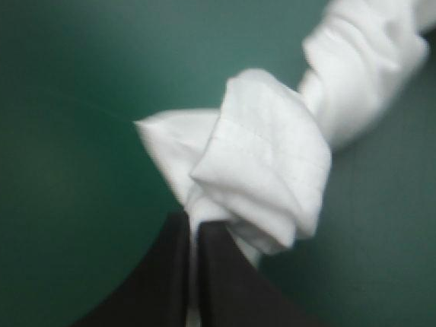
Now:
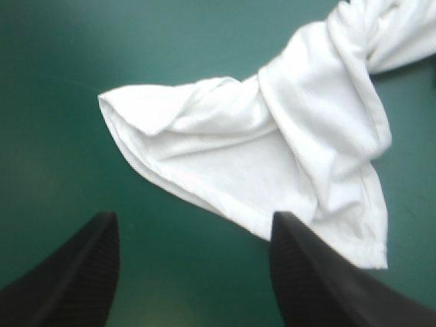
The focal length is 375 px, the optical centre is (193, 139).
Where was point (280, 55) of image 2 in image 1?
[303, 82]
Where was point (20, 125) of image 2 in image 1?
[21, 152]
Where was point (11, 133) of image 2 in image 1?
[12, 160]
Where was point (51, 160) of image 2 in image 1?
[54, 191]
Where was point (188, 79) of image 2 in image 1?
[201, 106]
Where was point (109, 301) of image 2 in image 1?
on the gripper
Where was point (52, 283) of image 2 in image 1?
on the gripper
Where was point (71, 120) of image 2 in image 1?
[76, 147]
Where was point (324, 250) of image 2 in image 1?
on the gripper
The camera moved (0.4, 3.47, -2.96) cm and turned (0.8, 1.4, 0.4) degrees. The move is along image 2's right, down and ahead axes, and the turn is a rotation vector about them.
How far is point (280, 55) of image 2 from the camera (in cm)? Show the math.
Same point in image 1: (303, 82)
Lens distortion: small
With the camera's turn undone = (303, 82) rotated by (-0.8, -1.4, -0.4) degrees = (293, 87)
Disparity in y = 87 − 55 = 32 px
Pixels from centre = 87 − 139 = -52 px
Depth = (focal length × move down − pixels from centre × move ahead) ÷ disparity = (375 × 3.47 − (-52) × (-2.96)) ÷ 32 = (1301.25 − 153.92) ÷ 32 = 1147.33 ÷ 32 = 35.9 cm
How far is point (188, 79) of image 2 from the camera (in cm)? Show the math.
Same point in image 1: (201, 106)
Lens distortion: small
With the camera's turn undone = (201, 106) rotated by (-0.8, -1.4, -0.4) degrees = (192, 111)
Disparity in y = 111 − 79 = 32 px
Pixels from centre = 111 − 139 = -28 px
Depth = (focal length × move down − pixels from centre × move ahead) ÷ disparity = (375 × 3.47 − (-28) × (-2.96)) ÷ 32 = (1301.25 − 82.88) ÷ 32 = 1218.37 ÷ 32 = 38.1 cm
